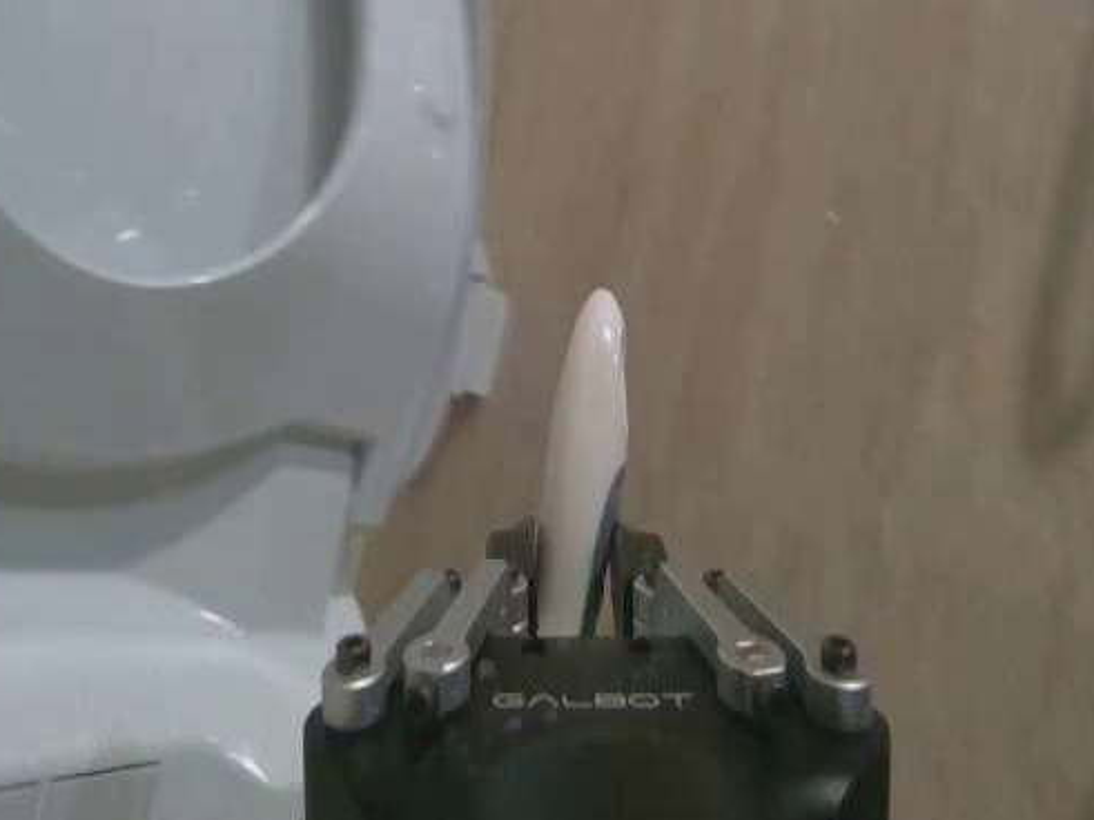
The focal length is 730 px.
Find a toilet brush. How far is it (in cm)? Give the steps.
Location: (578, 455)
Opposite edges: (547, 459), (624, 468)
Apparent span = √((624 − 547)² + (468 − 459)²) = 78 px
Actual span ≈ 2.1 cm
Depth = focal length × actual span ÷ apparent span = 730 × 2.1 ÷ 78 = 19.7 cm
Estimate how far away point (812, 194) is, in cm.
63.0
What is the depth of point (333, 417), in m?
0.399
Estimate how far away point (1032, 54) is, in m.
0.540
